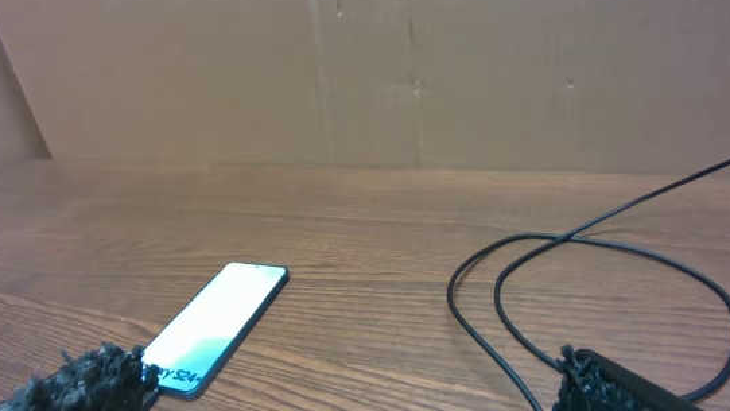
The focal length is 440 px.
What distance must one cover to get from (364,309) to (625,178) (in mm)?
380

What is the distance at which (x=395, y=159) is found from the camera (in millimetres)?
660

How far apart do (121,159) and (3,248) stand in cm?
32.5

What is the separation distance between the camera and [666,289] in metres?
0.365

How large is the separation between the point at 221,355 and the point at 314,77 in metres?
0.434

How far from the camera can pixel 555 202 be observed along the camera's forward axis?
51.4 cm

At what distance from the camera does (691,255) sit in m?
0.401

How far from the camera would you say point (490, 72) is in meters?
0.563

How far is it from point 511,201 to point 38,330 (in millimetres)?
520

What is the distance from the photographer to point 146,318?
1.335 ft

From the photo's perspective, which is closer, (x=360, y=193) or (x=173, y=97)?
(x=360, y=193)

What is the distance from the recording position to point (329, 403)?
30.2 cm

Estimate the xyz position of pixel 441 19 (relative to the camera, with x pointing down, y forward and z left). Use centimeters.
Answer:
(-23.5, 55.6, -9.6)

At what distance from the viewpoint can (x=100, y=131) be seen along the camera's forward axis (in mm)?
849

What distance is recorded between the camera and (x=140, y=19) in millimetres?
704

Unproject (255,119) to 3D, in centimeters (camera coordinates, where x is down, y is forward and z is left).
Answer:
(-14.1, 71.3, 18.0)

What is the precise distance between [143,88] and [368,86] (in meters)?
0.424

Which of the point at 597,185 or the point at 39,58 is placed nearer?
the point at 597,185

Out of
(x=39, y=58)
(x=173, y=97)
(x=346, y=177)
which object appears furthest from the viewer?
(x=39, y=58)

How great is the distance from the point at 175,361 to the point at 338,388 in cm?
13.5

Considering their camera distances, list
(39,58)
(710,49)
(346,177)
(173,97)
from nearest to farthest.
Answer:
(710,49)
(346,177)
(173,97)
(39,58)

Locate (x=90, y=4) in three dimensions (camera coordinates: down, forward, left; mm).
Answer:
(-340, 726, 465)
